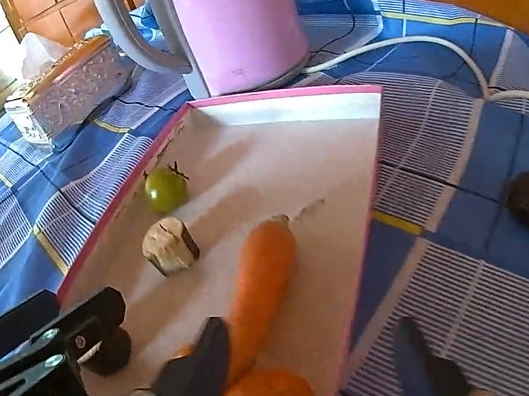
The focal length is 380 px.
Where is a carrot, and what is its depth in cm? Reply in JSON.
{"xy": [268, 253], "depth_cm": 20.4}
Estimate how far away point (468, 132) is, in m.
0.273
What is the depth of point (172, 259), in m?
0.232
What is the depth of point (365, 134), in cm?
29.4
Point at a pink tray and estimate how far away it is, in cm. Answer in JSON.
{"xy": [295, 154], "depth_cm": 29.8}
